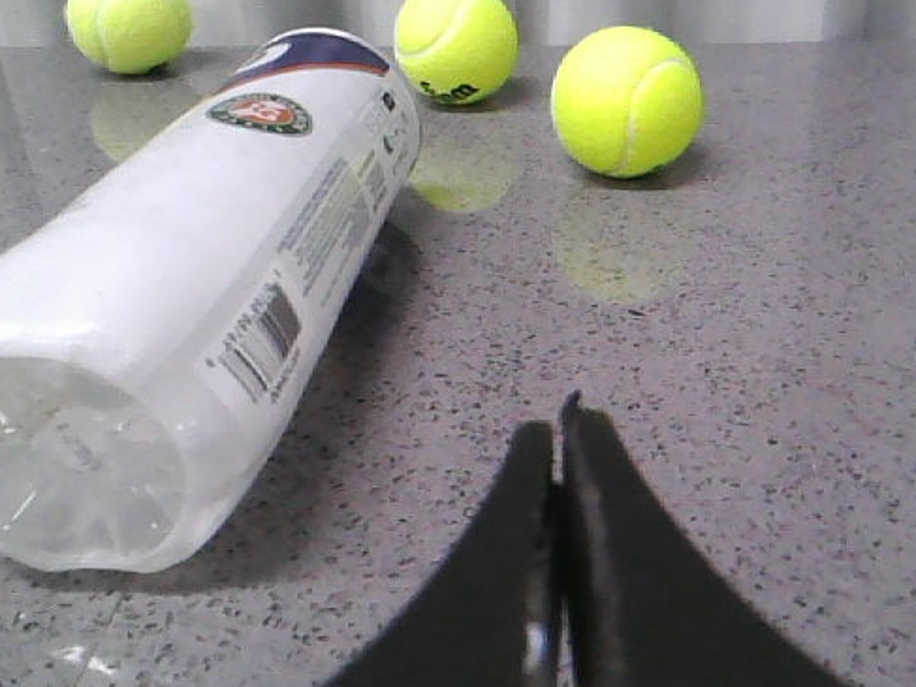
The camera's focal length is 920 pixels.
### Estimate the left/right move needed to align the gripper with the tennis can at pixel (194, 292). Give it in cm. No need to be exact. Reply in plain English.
To be in line with the tennis can at pixel (194, 292), the fingertips should slide 8 centimetres to the left.

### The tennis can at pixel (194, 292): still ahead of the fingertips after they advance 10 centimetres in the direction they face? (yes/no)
no

